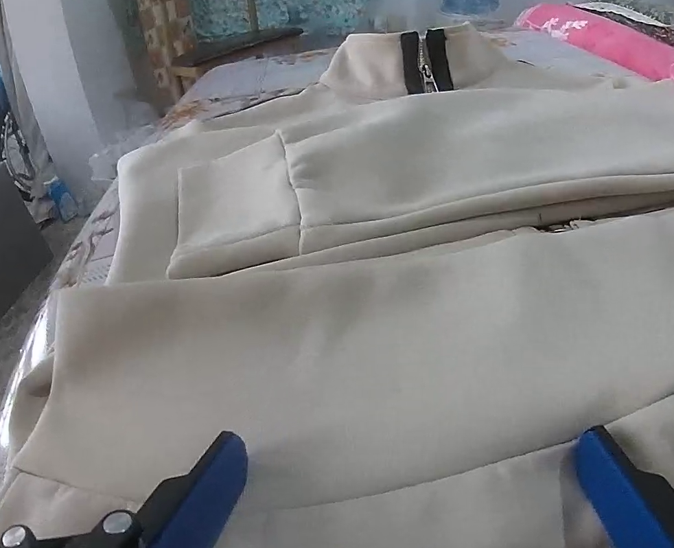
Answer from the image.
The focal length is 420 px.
Of the spot at [526, 518] and the spot at [184, 467], nearest the camera position is the spot at [526, 518].
Of the spot at [646, 126] and the spot at [138, 427], the one farther from the camera is the spot at [646, 126].
Seen from the camera, the spot at [528, 320] lies at a depth of 13.1 centimetres.
The distance between the lens and the spot at [61, 277] is 22.8 centimetres.
The z-distance from the camera to the spot at [651, 384] is 9.8 centimetres.
